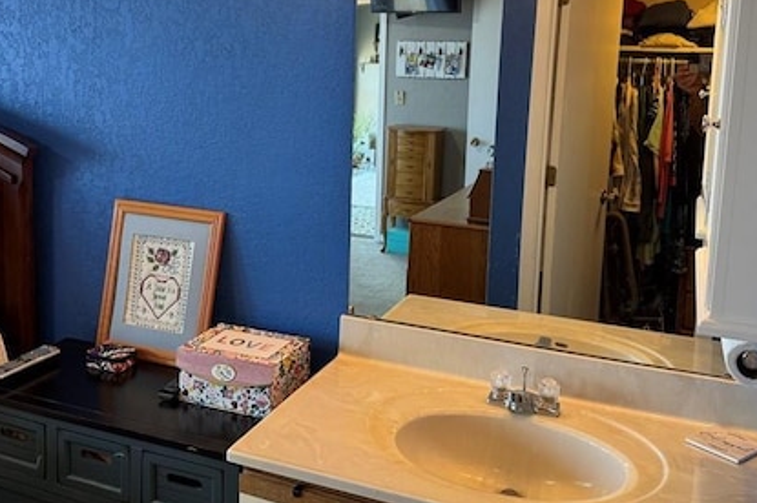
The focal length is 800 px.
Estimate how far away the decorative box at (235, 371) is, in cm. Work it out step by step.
Opposite edges: (176, 354), (309, 377)
True span ≈ 30.5 cm
Apparent span = √((309 − 176)² + (377 − 354)²) = 135 px
Distance from the camera = focal length × true span ÷ apparent span = 800 × 30.5 ÷ 135 = 180.7 cm
